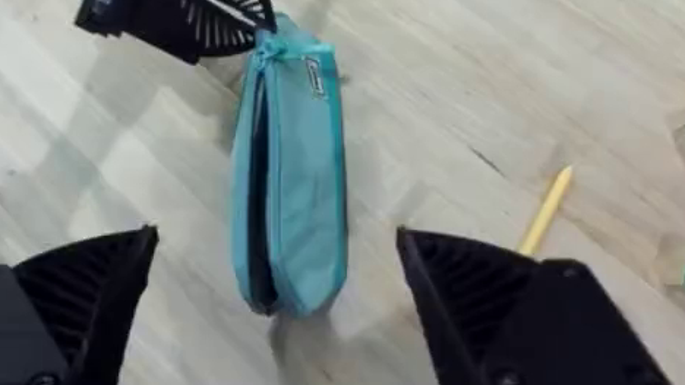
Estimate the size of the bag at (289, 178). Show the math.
Actual span: about 22.5 cm
Edge pixels: (289, 18), (289, 311)
Apparent span = 311 - 18 = 293 px
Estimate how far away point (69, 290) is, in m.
0.145
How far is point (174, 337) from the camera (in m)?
0.457
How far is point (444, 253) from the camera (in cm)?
15.9
